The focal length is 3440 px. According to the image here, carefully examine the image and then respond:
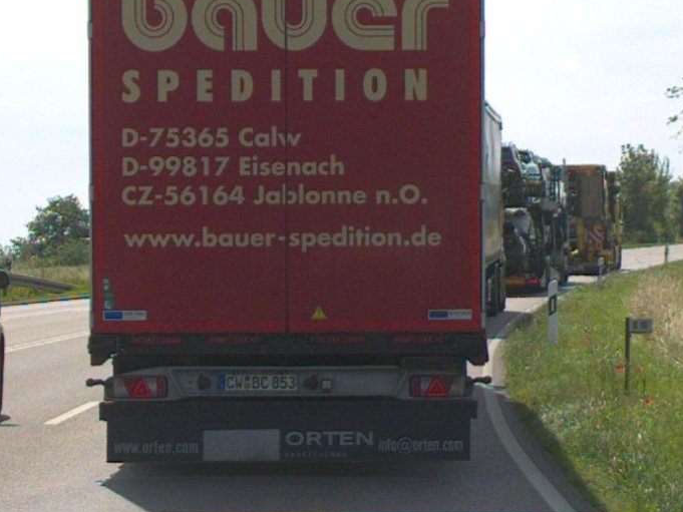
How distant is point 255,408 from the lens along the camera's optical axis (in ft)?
78.8

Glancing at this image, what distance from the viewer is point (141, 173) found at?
2162cm

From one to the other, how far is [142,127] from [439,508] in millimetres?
3410

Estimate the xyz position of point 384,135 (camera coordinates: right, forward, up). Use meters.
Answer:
(0.27, 21.55, 0.75)

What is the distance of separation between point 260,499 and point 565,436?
706cm

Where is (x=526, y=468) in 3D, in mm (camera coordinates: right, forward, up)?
(1244, 23141, -1423)

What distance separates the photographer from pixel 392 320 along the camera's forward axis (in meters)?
21.7

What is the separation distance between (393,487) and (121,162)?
266cm

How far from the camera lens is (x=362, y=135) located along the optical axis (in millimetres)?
21550

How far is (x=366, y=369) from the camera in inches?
938

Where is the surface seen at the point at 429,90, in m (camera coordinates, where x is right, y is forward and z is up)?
(0.55, 21.58, 1.03)

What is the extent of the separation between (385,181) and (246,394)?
1612 mm

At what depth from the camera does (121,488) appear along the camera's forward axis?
21.1 meters

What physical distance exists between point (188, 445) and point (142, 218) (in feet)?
4.78

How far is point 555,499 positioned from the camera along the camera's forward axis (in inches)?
801

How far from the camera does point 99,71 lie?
2157 cm

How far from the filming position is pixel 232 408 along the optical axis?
24017mm
